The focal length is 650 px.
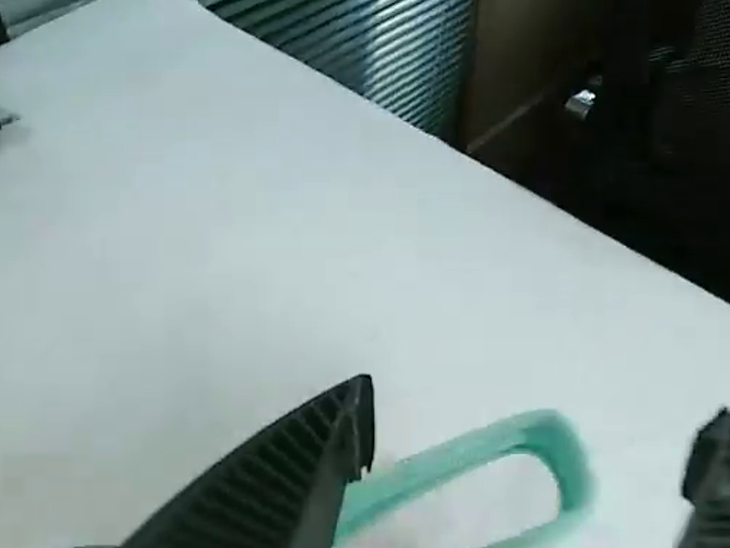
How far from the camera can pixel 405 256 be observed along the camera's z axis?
0.442 m

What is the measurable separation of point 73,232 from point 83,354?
0.312 feet

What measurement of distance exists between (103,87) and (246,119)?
0.115 metres

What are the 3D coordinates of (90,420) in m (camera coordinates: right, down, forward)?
(-0.149, 0.080, 0.364)

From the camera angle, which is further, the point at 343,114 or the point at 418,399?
the point at 343,114

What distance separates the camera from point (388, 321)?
0.410 m

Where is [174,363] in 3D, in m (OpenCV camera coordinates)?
(-0.111, 0.052, 0.386)

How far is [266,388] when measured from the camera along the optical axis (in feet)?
1.244

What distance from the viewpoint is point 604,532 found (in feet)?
1.118

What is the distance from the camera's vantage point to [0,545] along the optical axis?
0.324 meters

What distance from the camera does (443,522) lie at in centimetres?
34.0

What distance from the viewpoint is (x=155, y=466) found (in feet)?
1.149

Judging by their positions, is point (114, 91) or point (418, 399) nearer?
point (418, 399)

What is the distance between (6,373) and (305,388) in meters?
0.166

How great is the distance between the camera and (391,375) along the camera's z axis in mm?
387

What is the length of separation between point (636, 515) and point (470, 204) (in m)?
0.234

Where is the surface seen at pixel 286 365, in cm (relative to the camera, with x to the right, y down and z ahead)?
(-4.6, 5.4, 38.9)

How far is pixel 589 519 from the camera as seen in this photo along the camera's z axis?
0.344m

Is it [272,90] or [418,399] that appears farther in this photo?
[272,90]

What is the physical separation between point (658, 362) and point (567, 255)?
0.095m

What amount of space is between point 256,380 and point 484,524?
0.151m
